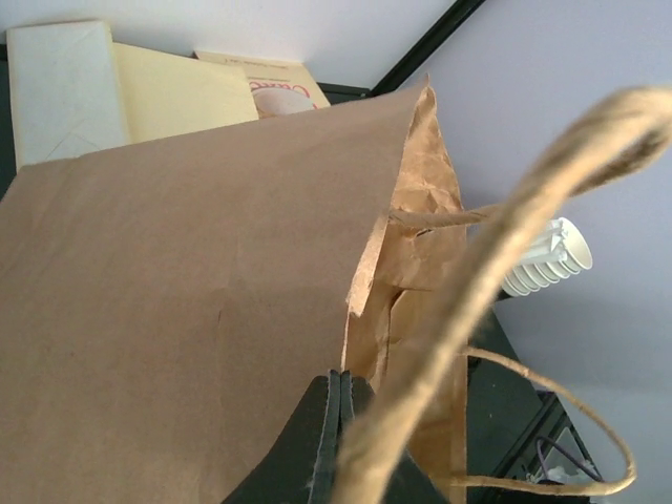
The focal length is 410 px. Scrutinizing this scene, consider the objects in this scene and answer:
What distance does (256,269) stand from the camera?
5.87 inches

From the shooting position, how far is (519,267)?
64.0 cm

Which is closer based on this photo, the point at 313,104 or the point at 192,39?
the point at 192,39

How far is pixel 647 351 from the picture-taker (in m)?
0.68

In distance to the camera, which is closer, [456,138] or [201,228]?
[201,228]

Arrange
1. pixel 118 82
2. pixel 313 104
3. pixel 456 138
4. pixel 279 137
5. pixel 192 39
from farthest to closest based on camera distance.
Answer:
pixel 456 138 → pixel 313 104 → pixel 192 39 → pixel 118 82 → pixel 279 137

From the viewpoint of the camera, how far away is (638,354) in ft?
2.27

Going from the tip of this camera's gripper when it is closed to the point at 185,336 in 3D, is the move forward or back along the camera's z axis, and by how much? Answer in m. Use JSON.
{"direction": "forward", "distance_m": 0.055}

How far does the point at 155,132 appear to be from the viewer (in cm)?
46.8

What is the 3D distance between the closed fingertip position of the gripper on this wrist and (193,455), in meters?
0.07

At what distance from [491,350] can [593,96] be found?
463 mm

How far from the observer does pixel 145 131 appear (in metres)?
0.46

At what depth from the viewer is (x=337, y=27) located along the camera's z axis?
0.69 metres

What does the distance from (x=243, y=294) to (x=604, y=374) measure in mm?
809

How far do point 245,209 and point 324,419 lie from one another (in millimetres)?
115

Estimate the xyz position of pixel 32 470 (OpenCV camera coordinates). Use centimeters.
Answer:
(-12.1, 8.6, 16.1)

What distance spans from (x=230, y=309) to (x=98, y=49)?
0.46m

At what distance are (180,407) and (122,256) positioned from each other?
0.275ft

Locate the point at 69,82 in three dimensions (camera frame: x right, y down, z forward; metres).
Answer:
(-0.288, -0.185, 0.437)

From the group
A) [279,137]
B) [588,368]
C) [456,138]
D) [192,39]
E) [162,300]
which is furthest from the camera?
[456,138]

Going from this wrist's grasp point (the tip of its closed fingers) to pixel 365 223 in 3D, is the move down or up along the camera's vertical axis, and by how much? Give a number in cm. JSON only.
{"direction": "up", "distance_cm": 4.4}

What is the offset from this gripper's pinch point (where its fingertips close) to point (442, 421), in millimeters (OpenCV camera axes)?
(58, 61, 135)

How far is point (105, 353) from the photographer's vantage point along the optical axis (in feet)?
0.55

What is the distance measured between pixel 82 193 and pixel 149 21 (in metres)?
0.40

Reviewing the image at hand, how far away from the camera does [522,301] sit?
2.667ft

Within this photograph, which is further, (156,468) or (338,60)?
(338,60)

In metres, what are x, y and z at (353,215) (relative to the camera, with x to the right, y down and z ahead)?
(0.005, -0.013, 0.142)
